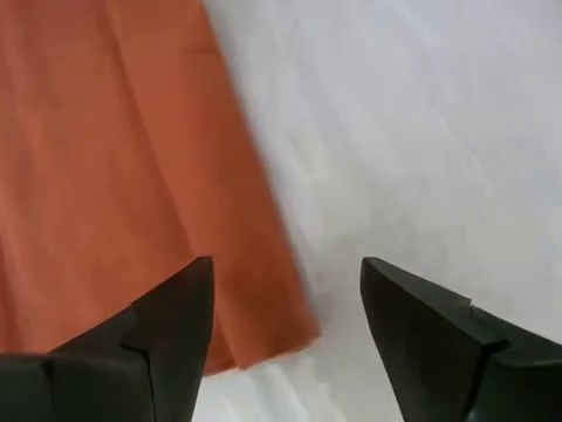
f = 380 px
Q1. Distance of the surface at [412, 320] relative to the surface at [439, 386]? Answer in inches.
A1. I get 0.5 in.

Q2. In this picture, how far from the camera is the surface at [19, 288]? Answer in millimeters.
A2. Approximately 169 mm.

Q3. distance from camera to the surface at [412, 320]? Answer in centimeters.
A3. Approximately 8.1 cm.

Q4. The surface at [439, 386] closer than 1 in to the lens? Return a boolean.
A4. false

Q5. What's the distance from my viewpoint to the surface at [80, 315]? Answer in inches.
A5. Depth: 6.4 in.

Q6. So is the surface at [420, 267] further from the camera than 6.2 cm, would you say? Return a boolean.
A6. true

